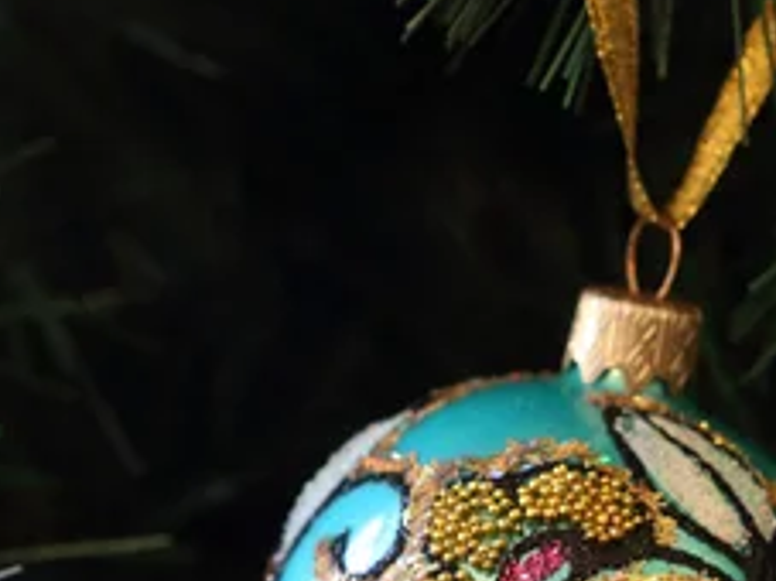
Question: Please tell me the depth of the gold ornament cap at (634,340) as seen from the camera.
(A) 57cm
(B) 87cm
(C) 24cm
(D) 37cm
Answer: (D) 37cm

